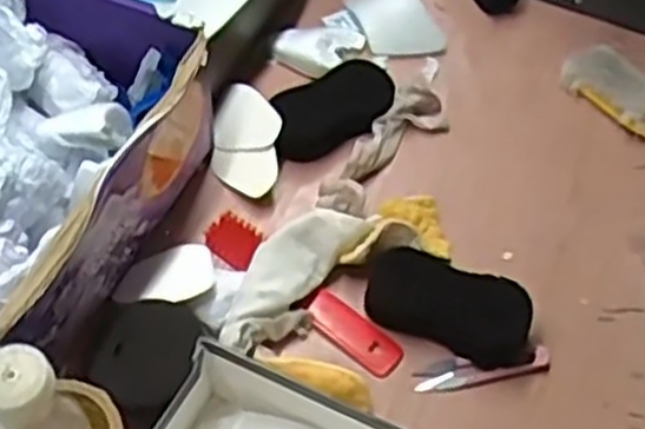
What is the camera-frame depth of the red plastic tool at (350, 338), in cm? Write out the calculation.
Opposite edges: (312, 300), (396, 367)
True span across the line of sight: about 8.5 cm
Apparent span = sqrt((396 - 312)^2 + (367 - 300)^2) = 107 px
Focal length: about 900 px
Distance = focal length * true span / apparent span = 900 * 8.5 / 107 = 71.5 cm
